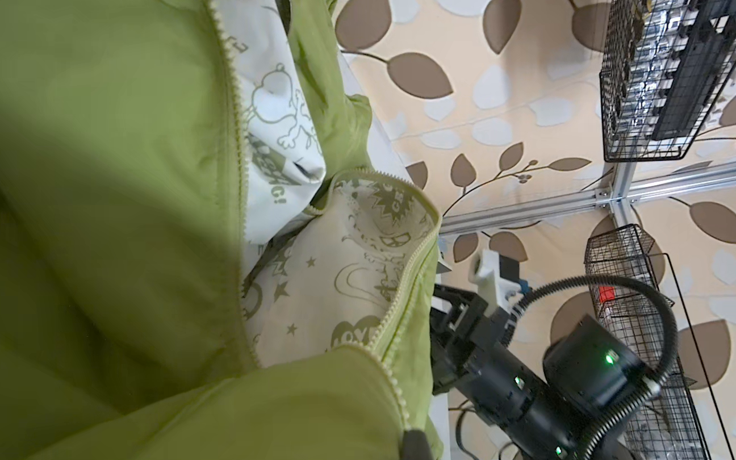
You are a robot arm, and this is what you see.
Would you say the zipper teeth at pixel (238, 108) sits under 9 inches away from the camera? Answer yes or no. yes
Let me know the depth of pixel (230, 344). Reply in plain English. Looks like 8.3 inches.
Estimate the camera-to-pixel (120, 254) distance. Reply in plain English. Estimated at 6.8 inches.
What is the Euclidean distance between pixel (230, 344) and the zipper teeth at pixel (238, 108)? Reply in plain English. 4.5 inches or so.
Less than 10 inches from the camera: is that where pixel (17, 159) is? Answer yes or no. yes
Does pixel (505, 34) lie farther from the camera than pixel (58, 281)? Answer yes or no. yes
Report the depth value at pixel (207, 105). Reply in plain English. Estimated at 7.3 inches.
